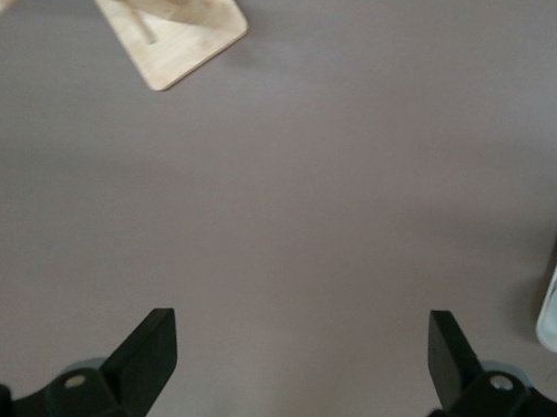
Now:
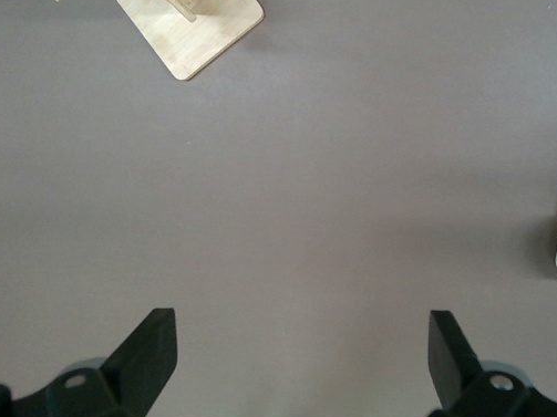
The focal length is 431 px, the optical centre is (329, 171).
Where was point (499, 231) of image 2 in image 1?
[480, 285]
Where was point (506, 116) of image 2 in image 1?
[501, 164]
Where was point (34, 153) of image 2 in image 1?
[5, 149]
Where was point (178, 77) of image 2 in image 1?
[154, 87]
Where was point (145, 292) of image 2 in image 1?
[107, 302]
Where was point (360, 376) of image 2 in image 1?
[318, 413]
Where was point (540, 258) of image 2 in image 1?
[521, 319]
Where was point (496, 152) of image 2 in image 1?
[486, 201]
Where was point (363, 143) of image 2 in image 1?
[343, 176]
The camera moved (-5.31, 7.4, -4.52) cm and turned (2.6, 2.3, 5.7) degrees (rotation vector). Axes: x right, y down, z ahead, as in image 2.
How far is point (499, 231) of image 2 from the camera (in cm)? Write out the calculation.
Match in image 1: (480, 285)
Lens distortion: small
Corrected for the turn = (480, 285) rotated by (-2.6, -2.3, -5.7) degrees = (474, 290)
Shift in y = 290 − 231 = 59 px
Pixels from centre = 290 − 171 = 119 px
Depth = (focal length × move down − pixels from centre × move ahead) / shift = (431 × 7.4 − 119 × (-4.52)) / 59 = (3189.4 − (-537.88)) / 59 = 3727.28 / 59 = 63.2 cm
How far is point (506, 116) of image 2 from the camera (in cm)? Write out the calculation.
Match in image 1: (501, 164)
Lens distortion: small
Corrected for the turn = (501, 164) rotated by (-2.6, -2.3, -5.7) degrees = (481, 168)
Shift in y = 168 − 116 = 52 px
Pixels from centre = 168 − 171 = -3 px
Depth = (focal length × move down − pixels from centre × move ahead) / shift = (431 × 7.4 − (-3) × (-4.52)) / 52 = (3189.4 − 13.56) / 52 = 3175.84 / 52 = 61.1 cm
